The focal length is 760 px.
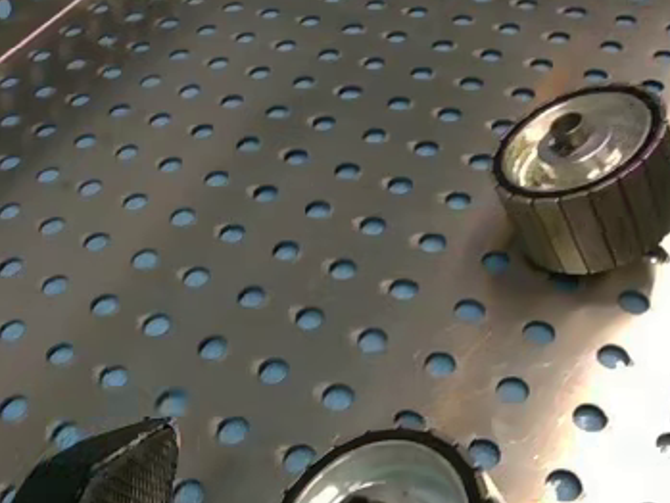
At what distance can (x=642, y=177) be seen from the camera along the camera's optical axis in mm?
158

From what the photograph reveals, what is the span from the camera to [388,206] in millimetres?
208

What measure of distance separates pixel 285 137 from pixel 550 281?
96mm

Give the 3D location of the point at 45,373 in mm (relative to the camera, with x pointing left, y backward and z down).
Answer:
(71, -187, 30)

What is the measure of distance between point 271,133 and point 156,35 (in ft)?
0.262

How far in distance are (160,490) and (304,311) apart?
0.094 metres

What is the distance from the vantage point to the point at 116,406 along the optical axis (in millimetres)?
177

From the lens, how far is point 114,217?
0.223 metres

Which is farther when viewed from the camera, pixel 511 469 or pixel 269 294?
pixel 269 294

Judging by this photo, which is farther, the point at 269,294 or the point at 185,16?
the point at 185,16

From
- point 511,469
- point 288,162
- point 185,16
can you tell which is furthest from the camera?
point 185,16

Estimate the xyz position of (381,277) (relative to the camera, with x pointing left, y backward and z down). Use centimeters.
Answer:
(-1.2, -19.0, 0.7)

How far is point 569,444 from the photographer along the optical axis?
0.150 metres

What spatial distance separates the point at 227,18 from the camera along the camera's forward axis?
0.292 m

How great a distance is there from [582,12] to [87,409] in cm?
20.6

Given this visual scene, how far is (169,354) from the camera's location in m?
0.185

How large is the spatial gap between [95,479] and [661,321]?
0.439 feet

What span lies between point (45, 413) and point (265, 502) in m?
0.062

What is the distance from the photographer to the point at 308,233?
0.206 meters

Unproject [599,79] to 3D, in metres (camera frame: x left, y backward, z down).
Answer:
(-0.082, -0.238, -0.053)

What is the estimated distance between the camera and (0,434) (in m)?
0.176

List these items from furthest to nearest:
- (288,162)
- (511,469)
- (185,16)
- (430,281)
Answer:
(185,16) → (288,162) → (430,281) → (511,469)

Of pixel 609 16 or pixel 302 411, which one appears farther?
pixel 609 16
